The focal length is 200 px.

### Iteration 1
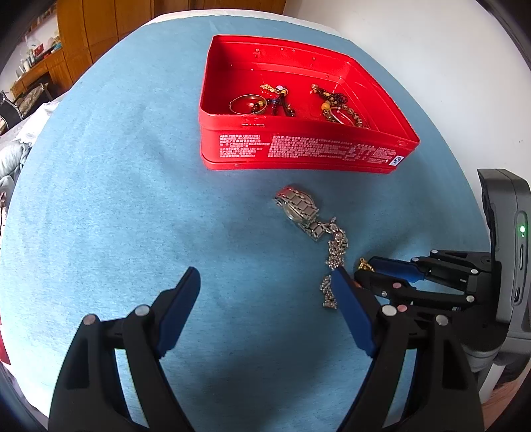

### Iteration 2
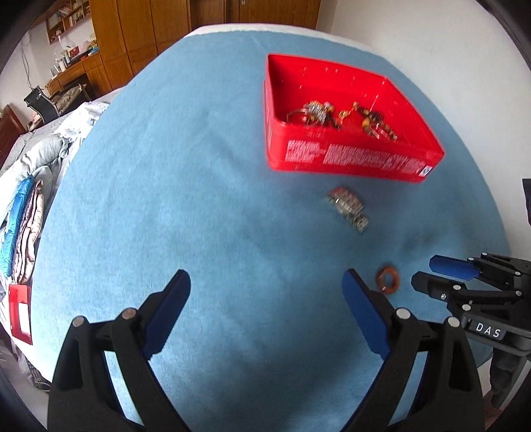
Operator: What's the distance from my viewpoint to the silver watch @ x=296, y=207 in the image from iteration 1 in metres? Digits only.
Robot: 0.172

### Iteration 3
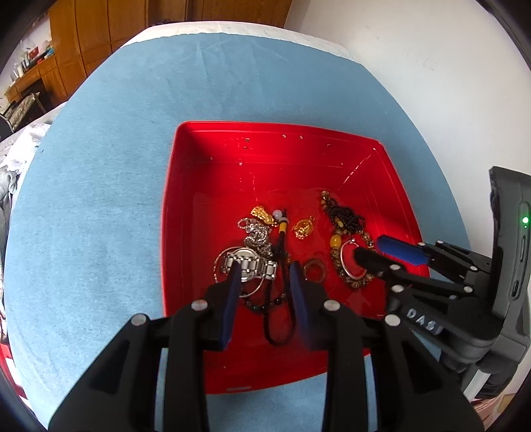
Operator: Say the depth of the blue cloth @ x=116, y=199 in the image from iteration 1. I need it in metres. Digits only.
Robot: 0.154
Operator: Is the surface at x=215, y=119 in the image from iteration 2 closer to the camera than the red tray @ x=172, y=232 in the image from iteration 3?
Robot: no
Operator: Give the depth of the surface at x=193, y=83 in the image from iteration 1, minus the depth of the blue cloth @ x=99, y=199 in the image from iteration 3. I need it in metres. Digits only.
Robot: 0.057
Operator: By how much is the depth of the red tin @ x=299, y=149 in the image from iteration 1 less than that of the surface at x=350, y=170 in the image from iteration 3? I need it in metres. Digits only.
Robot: 0.102
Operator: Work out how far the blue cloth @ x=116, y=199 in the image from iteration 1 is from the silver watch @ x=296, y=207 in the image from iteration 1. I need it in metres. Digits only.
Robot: 0.169
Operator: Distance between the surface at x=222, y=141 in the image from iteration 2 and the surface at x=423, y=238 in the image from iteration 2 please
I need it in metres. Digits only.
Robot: 0.288
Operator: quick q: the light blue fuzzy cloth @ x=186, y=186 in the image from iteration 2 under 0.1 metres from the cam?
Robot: no
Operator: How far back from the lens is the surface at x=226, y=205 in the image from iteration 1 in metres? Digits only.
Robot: 0.173
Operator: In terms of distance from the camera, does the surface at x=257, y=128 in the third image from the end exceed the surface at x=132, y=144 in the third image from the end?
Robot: no
